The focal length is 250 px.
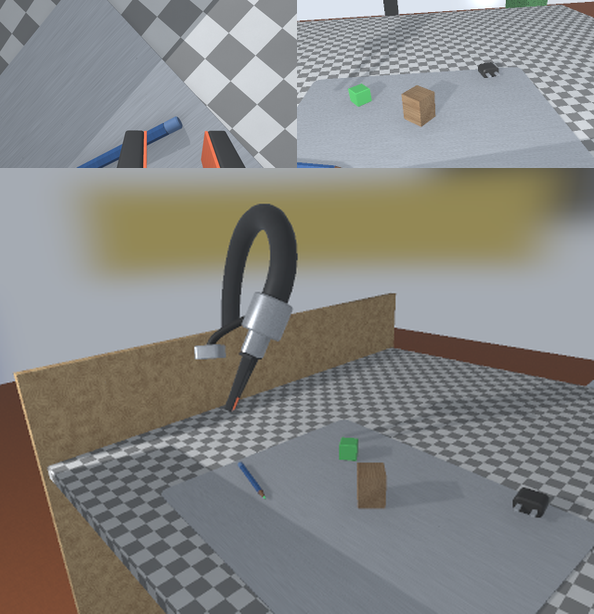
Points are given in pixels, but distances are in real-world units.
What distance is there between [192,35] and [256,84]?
60 mm

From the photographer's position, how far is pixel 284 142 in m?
0.180

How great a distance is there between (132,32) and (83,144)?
11.0 cm

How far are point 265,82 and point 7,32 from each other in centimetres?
23.7

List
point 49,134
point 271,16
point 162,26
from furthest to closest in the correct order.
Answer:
point 49,134
point 162,26
point 271,16

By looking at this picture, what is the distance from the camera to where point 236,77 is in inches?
7.33

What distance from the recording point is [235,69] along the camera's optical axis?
0.186 meters

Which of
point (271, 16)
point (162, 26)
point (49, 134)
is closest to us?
point (271, 16)

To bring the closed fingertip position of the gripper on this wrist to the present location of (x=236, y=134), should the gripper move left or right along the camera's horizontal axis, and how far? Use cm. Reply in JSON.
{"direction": "right", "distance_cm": 5.8}

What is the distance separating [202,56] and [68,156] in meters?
0.151

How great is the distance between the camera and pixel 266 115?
0.182 metres

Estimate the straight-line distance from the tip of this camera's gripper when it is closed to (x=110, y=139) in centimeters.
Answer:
13.6

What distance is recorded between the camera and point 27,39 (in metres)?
0.235

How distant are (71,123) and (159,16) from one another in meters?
0.123

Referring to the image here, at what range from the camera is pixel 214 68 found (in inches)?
7.49

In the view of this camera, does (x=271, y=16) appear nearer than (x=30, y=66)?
Yes

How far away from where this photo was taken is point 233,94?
0.616 feet

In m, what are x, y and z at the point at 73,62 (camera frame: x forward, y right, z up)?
(0.221, -0.067, 0.019)

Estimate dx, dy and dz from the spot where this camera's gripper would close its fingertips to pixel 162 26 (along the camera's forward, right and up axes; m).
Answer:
(0.110, 0.002, 0.069)

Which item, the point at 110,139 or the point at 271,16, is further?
the point at 110,139

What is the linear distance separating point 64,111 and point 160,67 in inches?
3.90

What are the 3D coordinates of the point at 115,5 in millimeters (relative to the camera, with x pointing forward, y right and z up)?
(209, -28, 67)

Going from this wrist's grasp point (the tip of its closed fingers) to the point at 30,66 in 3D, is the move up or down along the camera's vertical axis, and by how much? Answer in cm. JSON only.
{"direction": "up", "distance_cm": 3.9}

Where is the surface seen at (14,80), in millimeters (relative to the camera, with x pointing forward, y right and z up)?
(240, -130, 3)

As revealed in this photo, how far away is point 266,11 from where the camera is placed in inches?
7.00

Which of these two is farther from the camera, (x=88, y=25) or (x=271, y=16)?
(x=88, y=25)

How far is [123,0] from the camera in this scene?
0.207 meters
